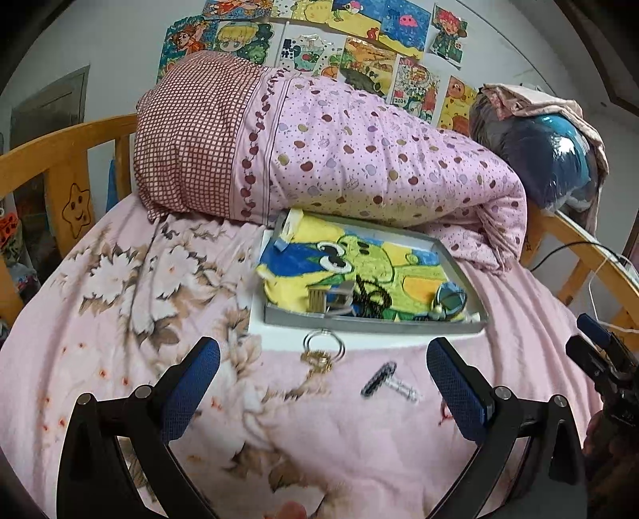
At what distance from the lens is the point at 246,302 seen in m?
0.30

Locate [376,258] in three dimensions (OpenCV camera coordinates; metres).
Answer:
(0.102, -0.018, 0.443)

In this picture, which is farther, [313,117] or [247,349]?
[313,117]

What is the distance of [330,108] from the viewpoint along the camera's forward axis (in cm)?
39.9

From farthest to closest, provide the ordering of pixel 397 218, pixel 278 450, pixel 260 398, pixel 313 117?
pixel 397 218
pixel 313 117
pixel 260 398
pixel 278 450

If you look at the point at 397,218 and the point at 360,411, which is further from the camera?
the point at 397,218

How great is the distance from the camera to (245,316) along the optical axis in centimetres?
28.6

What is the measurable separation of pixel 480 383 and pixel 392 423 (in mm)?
183

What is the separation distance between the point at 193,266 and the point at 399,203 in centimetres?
36.2

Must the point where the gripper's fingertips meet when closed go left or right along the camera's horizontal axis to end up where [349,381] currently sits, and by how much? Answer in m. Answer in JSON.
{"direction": "right", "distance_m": 0.031}

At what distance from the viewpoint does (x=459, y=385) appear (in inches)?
2.80

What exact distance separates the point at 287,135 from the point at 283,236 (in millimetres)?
178

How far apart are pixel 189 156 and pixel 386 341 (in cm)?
42.3

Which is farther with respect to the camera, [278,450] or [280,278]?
[280,278]

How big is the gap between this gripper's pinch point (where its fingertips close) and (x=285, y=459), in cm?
13.0

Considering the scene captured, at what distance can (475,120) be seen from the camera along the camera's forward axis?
662mm

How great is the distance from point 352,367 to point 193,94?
53.0cm

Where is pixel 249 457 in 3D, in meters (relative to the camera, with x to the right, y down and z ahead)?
(-0.058, 0.153, 0.150)

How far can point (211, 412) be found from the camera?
17.8cm

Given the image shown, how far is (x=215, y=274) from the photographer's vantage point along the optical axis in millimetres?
326

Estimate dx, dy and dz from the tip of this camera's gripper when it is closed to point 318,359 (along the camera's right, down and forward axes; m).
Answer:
(-0.002, 0.065, 0.128)

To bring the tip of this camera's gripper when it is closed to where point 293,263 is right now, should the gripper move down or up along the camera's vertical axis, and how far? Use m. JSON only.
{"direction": "up", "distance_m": 0.044}

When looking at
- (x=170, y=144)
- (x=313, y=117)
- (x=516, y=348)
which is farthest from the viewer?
(x=313, y=117)

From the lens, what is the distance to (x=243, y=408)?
18.9 cm

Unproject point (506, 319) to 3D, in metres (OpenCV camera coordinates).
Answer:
(0.349, 0.095, 0.358)

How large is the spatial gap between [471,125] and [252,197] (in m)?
0.90

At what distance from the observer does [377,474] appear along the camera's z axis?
0.15 m
